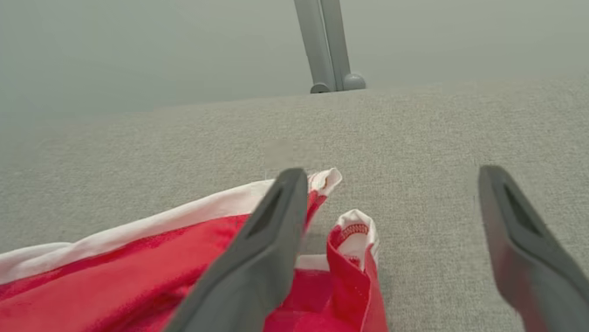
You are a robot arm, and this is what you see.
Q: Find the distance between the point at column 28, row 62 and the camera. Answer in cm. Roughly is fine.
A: Approximately 85 centimeters
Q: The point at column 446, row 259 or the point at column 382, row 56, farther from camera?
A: The point at column 382, row 56
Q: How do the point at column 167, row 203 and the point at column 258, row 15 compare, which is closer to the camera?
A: The point at column 167, row 203
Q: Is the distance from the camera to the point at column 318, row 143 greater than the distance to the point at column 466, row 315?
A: Yes
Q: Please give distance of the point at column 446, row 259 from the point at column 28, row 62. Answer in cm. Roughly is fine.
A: Approximately 86 centimeters
